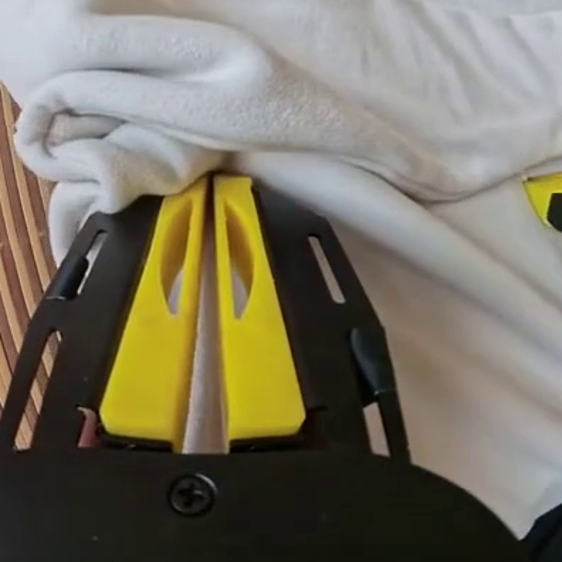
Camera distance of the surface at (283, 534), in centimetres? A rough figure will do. About 5 centimetres
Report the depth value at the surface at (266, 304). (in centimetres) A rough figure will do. About 9 centimetres
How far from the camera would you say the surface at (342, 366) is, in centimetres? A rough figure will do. About 8 centimetres
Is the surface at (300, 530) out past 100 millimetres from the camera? No
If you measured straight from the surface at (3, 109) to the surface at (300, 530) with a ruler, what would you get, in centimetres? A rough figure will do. About 17 centimetres
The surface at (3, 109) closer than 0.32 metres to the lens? Yes
